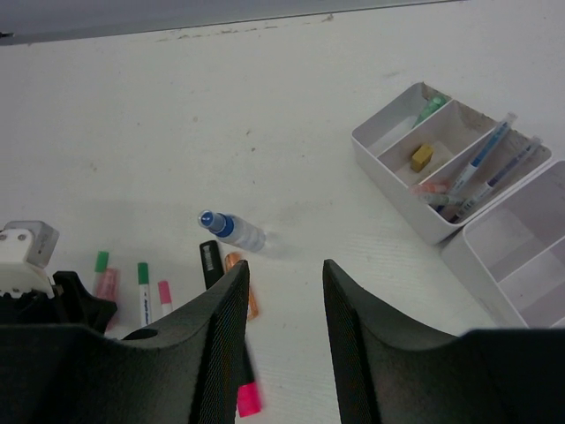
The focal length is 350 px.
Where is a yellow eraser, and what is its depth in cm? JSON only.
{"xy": [422, 156], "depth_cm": 37.8}
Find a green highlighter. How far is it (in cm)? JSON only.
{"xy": [436, 102], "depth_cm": 33.7}
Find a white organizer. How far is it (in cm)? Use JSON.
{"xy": [505, 255], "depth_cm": 36.5}
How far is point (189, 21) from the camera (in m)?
0.556
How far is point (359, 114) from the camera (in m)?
0.447
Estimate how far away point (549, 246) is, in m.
0.349
